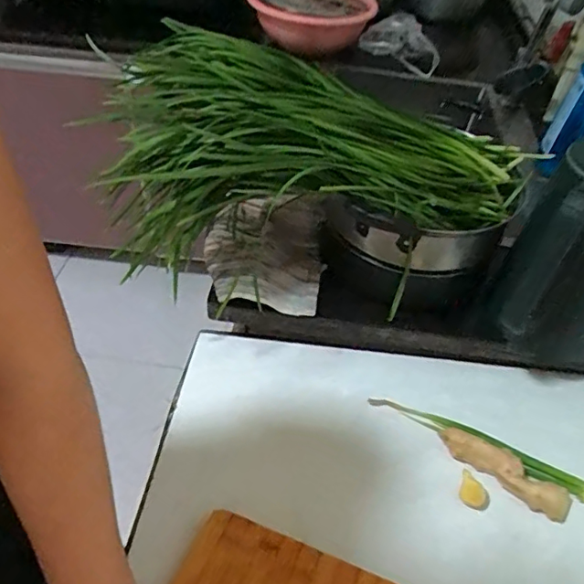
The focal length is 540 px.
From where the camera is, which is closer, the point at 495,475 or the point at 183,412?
the point at 495,475

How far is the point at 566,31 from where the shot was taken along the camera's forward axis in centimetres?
99.8

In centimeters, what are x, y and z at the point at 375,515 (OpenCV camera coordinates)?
(8.7, 23.5, 56.5)

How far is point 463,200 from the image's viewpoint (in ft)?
2.074

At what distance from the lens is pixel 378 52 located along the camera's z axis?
125.0 centimetres

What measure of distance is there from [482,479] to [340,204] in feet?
1.084

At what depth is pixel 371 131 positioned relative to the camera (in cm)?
61.6

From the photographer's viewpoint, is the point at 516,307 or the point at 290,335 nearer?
the point at 516,307

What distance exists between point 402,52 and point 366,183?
2.920ft

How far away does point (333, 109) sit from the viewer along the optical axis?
0.596 metres

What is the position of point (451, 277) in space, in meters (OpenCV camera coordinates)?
(0.187, -0.017, 0.635)

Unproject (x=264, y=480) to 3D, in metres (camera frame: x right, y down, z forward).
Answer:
(-0.030, 0.208, 0.597)

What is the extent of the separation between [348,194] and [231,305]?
8.35 inches

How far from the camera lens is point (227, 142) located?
0.525 m

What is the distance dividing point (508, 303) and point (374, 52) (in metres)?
0.859

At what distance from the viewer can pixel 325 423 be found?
641 millimetres

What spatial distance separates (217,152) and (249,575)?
1.310 feet

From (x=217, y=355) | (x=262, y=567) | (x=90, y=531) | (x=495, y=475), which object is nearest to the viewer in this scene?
(x=90, y=531)

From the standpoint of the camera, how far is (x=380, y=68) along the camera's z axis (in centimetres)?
123.8

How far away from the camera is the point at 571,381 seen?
688 millimetres

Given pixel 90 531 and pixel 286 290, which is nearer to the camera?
pixel 90 531

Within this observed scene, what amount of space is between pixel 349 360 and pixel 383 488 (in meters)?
0.172

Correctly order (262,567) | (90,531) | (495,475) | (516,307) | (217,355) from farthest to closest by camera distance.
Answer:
(217,355) > (516,307) > (495,475) > (262,567) > (90,531)
